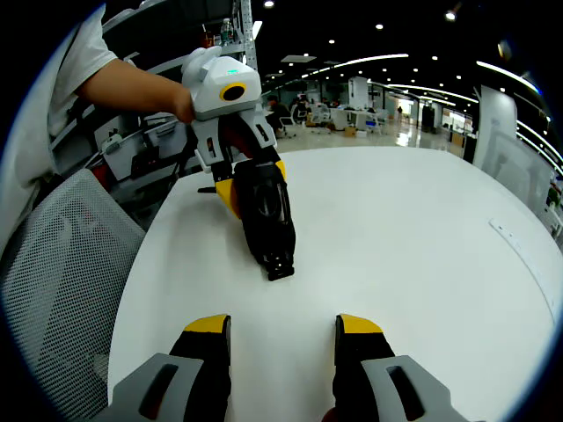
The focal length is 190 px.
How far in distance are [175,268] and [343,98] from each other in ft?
20.774

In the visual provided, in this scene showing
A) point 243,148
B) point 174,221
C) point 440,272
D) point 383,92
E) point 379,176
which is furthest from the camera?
point 383,92

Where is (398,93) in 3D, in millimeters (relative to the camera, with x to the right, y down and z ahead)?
(3506, -3994, 3916)

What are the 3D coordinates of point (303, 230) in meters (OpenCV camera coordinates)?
(0.023, 0.010, 0.224)

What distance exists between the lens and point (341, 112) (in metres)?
3.938

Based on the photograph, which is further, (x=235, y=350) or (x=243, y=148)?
(x=243, y=148)

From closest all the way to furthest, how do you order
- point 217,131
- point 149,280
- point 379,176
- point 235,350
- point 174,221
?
point 235,350 < point 149,280 < point 217,131 < point 174,221 < point 379,176

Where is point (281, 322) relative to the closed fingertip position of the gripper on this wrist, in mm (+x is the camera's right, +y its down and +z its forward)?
(-6, 16, 6)

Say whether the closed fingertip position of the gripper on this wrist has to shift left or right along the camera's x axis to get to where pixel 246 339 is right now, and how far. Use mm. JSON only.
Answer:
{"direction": "left", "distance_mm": 33}

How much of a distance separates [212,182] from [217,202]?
0.364ft

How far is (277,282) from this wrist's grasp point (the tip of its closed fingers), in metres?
0.042

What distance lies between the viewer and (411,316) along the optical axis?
113mm

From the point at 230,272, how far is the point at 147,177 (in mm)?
1176

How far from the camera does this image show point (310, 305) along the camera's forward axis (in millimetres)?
142

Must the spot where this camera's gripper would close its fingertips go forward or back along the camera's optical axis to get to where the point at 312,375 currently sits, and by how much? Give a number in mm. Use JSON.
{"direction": "back", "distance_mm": 32}

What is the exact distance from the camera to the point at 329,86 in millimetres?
4621

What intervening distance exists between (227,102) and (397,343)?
274 millimetres

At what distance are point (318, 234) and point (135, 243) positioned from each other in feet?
0.931

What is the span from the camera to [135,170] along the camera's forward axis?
2.941ft

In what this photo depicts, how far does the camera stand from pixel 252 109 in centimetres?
20.6

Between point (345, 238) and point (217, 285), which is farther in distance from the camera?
point (345, 238)

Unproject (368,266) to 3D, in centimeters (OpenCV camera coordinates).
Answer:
(8.3, 4.4, 16.8)

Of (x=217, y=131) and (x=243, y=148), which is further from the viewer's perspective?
(x=243, y=148)

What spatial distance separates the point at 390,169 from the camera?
0.372 m

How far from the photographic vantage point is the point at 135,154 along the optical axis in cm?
91.5

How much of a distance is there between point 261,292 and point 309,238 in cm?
8.5

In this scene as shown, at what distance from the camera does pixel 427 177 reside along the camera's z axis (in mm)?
330
